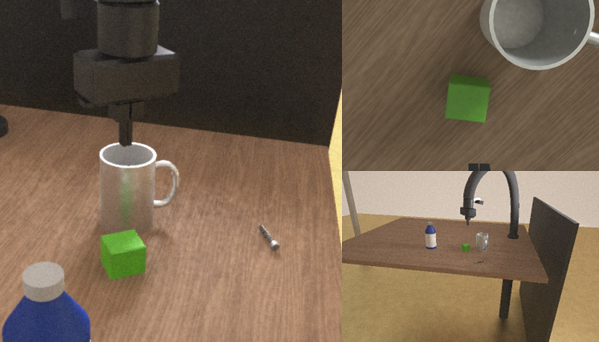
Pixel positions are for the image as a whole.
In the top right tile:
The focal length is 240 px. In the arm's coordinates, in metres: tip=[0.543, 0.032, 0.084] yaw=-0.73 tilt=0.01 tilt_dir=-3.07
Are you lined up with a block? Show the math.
Block: at (467, 98)
Spot straight below the gripper: (471, 97)
Error right in the image: about -0.003 m
Error up in the image: about -0.001 m
Image right, in the arm's axes = (cos(yaw), sin(yaw)) = (cos(-0.73), sin(-0.73)) = (0.745, -0.667)
Image up, in the arm's axes = (-sin(yaw), cos(yaw)) = (0.667, 0.745)
Move = error right * image right + error up * image up = -0.003 * (0.745, -0.667) + (-0.001) * (0.667, 0.745) = (-0.003, 0.001) m
Target = tip + move = (0.543, 0.032) + (-0.003, 0.001) = (0.540, 0.033) m
Length of the move = sqrt((-0.003)^2 + 0.001^2) = 0.003 m
Lined up (within 0.02 m)? 0.003 < 0.02, so yes
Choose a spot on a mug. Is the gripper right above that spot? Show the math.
Mug: at (540, 17)
Spot straight below the gripper: (471, 97)
Error right in the image: about 0.078 m
Error up in the image: about 0.083 m
Image right, in the arm's axes = (cos(yaw), sin(yaw)) = (cos(-0.73), sin(-0.73)) = (0.745, -0.667)
Image up, in the arm's axes = (-sin(yaw), cos(yaw)) = (0.667, 0.745)
Move = error right * image right + error up * image up = 0.078 * (0.745, -0.667) + 0.083 * (0.667, 0.745) = (0.113, 0.010) m
Target = tip + move = (0.543, 0.032) + (0.113, 0.010) = (0.656, 0.042) m
Length of the move = sqrt(0.113^2 + 0.010^2) = 0.113 m
Lined up (within 0.02 m)? 0.113 >= 0.02, so no
